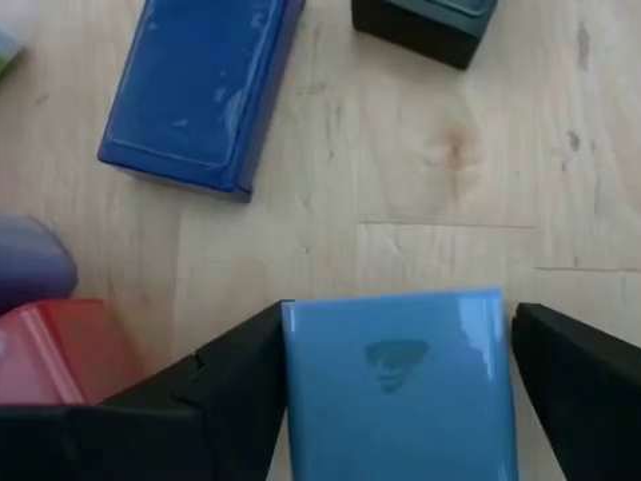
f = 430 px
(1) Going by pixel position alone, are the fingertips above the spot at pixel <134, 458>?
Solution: Yes.
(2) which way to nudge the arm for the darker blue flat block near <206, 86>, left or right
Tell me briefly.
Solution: My answer: left.
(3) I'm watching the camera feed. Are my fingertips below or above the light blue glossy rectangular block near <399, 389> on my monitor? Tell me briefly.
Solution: The fingertips appear above the light blue glossy rectangular block near <399, 389> in the picture.
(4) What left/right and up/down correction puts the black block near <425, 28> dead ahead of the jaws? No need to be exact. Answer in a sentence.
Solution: Shift 0 inches to the right and 3 inches up.
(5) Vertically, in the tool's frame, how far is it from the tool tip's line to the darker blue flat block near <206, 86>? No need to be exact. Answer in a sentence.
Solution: Move 2 inches up.
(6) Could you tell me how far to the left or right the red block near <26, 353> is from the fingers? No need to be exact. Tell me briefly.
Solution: Probably 3 inches to the left.
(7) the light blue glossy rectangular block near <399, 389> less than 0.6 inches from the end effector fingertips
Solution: no
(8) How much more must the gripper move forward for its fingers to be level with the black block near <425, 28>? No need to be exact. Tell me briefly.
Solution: 1 inch along the approach axis.
